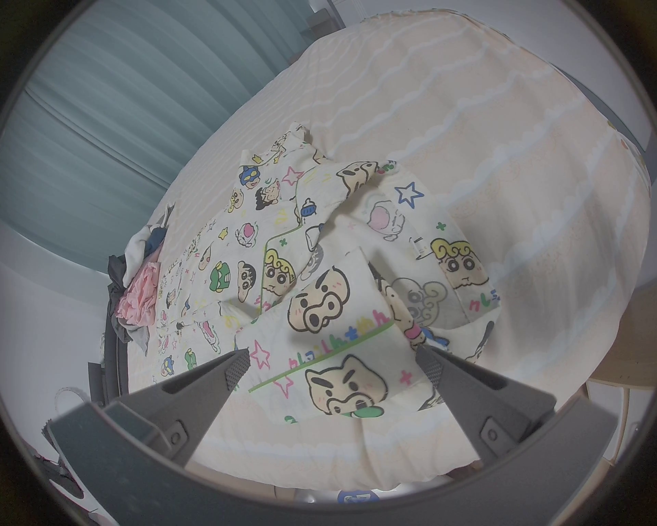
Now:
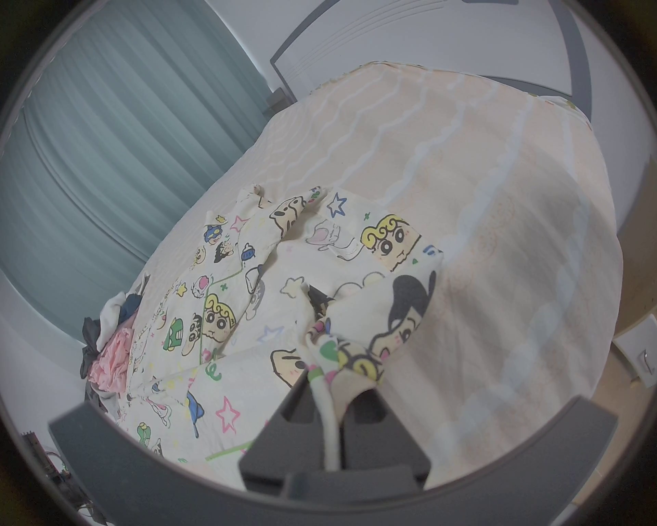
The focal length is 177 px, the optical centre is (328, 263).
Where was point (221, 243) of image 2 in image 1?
[261, 188]
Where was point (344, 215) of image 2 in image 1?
[412, 208]
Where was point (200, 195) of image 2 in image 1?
[223, 118]
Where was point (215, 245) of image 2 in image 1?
[254, 190]
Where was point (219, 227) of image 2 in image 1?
[255, 169]
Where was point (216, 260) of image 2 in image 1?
[257, 207]
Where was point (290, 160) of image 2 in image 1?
[341, 102]
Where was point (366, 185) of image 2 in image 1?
[433, 170]
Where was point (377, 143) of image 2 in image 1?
[452, 120]
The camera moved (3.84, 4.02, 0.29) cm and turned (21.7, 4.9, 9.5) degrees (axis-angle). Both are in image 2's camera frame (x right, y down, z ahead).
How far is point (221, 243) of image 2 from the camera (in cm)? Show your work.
Match in image 1: (261, 188)
Lens distortion: too large to triangulate
Depth by eye: about 26.2 cm
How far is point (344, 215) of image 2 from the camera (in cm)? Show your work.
Match in image 1: (412, 208)
Lens distortion: too large to triangulate
Depth by eye: about 15.2 cm
